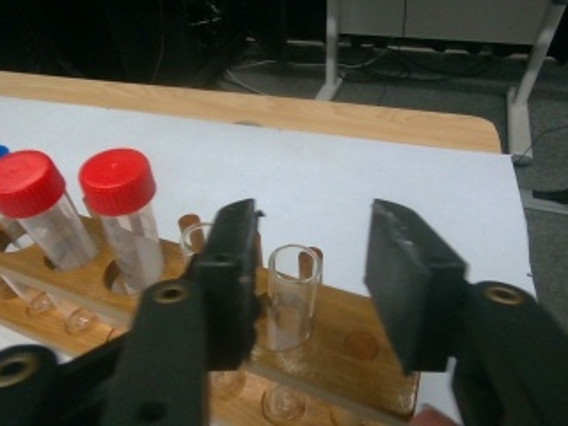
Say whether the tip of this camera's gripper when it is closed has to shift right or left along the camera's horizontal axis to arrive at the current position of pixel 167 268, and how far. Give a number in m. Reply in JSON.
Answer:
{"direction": "left", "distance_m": 0.049}

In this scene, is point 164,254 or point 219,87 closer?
point 164,254

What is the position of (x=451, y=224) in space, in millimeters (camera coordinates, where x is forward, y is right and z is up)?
(267, 115, -8)

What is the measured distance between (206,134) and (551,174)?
4.161 ft

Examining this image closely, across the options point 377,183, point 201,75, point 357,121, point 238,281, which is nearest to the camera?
point 238,281

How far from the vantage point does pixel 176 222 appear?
0.283m

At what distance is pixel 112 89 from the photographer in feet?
1.640

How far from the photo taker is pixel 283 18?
1535 millimetres

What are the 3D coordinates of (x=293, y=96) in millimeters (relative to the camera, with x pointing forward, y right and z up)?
(1700, 41, 513)

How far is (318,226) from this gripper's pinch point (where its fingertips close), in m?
0.162

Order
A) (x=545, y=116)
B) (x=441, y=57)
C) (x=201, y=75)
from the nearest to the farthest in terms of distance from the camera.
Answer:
(x=545, y=116)
(x=201, y=75)
(x=441, y=57)

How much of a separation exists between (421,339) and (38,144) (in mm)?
414

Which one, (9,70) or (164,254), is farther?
(9,70)

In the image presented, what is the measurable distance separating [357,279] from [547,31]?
1.474 m

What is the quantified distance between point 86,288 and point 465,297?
12.6 centimetres

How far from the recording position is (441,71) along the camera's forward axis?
1788 millimetres

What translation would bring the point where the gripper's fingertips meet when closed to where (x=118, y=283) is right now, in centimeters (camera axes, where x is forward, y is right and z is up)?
(2.9, -6.8, -1.8)

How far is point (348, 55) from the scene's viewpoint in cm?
195.1

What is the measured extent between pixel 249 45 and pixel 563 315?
1881mm

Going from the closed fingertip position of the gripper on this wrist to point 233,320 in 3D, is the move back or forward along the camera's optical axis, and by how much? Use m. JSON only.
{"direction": "back", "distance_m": 0.036}

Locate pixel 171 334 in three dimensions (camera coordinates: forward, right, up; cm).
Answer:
(6.0, -1.8, -1.9)

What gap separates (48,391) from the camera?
5.1cm

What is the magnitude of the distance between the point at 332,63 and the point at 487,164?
1444 mm

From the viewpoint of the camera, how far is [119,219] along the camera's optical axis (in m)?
0.115

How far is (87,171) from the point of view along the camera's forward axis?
112 millimetres

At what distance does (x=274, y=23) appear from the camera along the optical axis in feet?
5.342

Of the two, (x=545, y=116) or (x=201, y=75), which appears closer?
(x=545, y=116)
